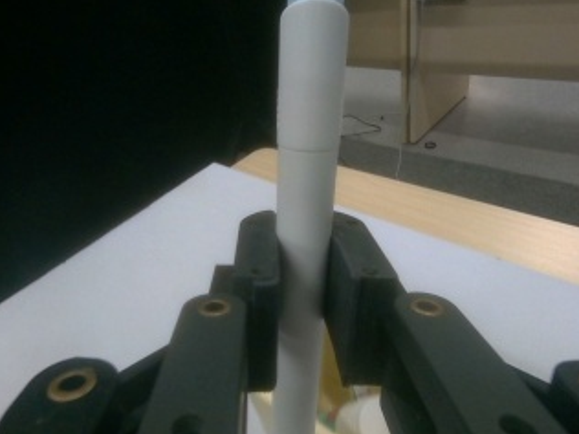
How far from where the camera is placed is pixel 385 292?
3.01 inches

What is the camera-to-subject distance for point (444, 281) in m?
0.348

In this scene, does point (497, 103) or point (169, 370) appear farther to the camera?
point (497, 103)

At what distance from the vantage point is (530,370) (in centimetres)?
27.8

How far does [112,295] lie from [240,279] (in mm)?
374

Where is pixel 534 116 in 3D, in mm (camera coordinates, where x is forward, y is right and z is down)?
(1826, 1078, -446)

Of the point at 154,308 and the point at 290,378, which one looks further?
the point at 154,308

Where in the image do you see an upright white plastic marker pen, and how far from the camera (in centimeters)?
(308,180), 8.6 centimeters

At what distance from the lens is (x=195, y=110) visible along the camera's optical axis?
78.5cm

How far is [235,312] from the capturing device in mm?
69

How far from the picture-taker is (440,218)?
1.450 ft

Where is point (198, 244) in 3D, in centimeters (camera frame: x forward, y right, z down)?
(44.3, -10.3, 3.1)

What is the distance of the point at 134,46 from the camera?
25.28 inches

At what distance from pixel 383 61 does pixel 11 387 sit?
1604 mm

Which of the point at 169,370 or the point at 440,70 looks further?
the point at 440,70

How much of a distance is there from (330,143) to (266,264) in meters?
0.029

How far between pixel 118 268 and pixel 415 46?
4.615 feet

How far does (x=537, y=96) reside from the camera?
6.424 ft
